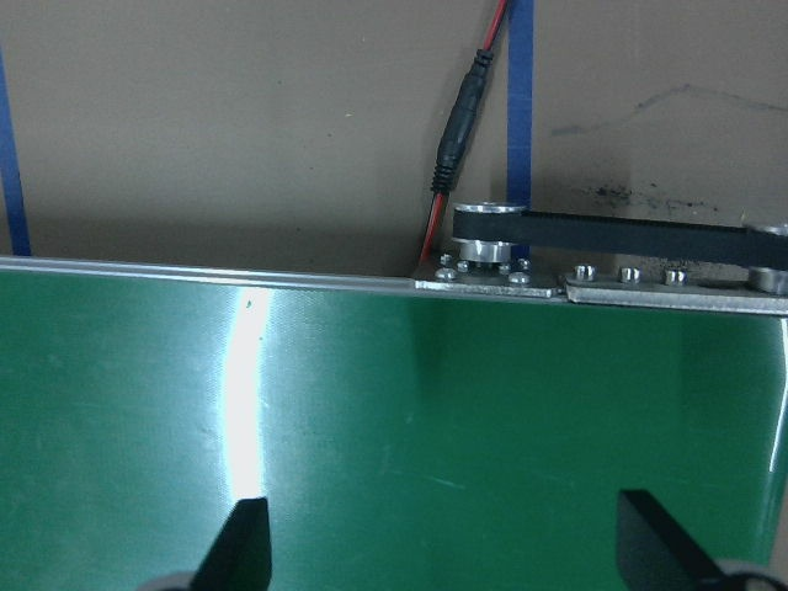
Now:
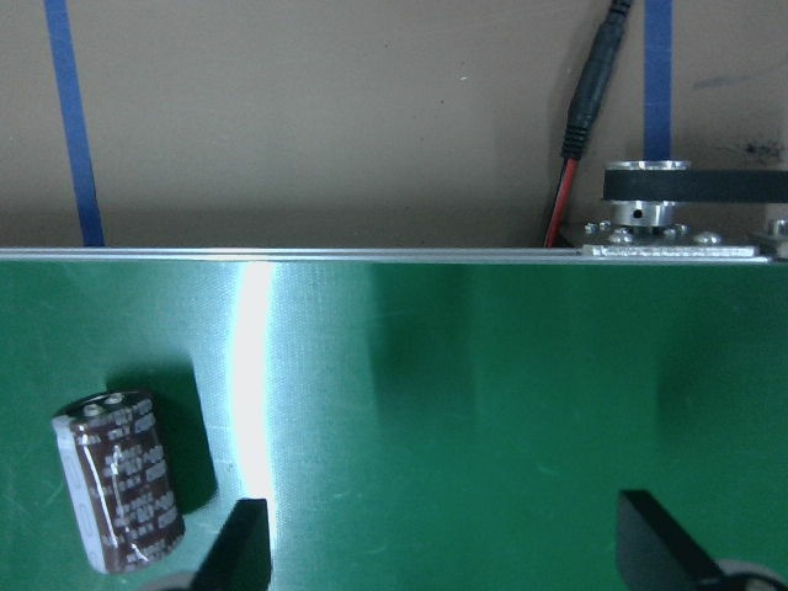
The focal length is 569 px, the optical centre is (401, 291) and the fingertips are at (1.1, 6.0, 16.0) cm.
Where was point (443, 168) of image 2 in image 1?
[330, 194]
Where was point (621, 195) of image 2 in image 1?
[464, 234]
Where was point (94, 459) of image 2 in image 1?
out of view
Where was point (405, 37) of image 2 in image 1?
[297, 76]
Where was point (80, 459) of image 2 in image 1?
out of view
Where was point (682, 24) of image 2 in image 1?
[541, 76]
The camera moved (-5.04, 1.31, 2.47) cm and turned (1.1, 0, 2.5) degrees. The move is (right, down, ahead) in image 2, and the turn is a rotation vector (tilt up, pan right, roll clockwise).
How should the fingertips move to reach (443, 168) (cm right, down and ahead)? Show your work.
In image 1: (330, 194)
Lens distortion: small
Without the rotation = (330, 194) rotated by (-1.1, 0, -2.5) degrees = (326, 208)
Shift in x = 326 - 443 = -117 px
Pixels from centre = 326 - 401 = -75 px
Depth = (focal length · move right - pixels from centre · move ahead) / shift = (569 · (-5.04) - (-75) · 2.47) / (-117) = (-2867.76 - (-185.25)) / (-117) = -2682.51 / (-117) = 22.9 cm
Right of the camera = (x - centre x) · depth / focal length = (443 - 401) · 22.9 / 569 = 1.7 cm
Down from the camera = (y - centre y) · depth / focal length = (168 - 291) · 22.9 / 569 = -5.0 cm
From the fingertips = (right, down, depth) - fingertips = (1.7, -5.0, 22.9) - (1.1, 6.0, 16.0) = (0.6, -11.0, 6.9) cm
If I closed now, would that point be between the fingertips? no
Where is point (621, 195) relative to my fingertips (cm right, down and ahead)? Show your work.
In image 1: (464, 234)
Lens distortion: small
Without the rotation = (464, 234) rotated by (-1.1, 0, -2.5) degrees = (462, 242)
Shift in x = 462 - 621 = -159 px
Pixels from centre = 462 - 401 = 61 px
Depth = (focal length · move right - pixels from centre · move ahead) / shift = (569 · (-5.04) - 61 · 2.47) / (-159) = (-2867.76 - 150.67) / (-159) = -3018.43 / (-159) = 19.0 cm
Right of the camera = (x - centre x) · depth / focal length = (621 - 401) · 19.0 / 569 = 7.3 cm
Down from the camera = (y - centre y) · depth / focal length = (195 - 291) · 19.0 / 569 = -3.2 cm
From the fingertips = (right, down, depth) - fingertips = (7.3, -3.2, 19.0) - (1.1, 6.0, 16.0) = (6.2, -9.2, 3.0) cm
If I closed now, would that point be between the fingertips? no
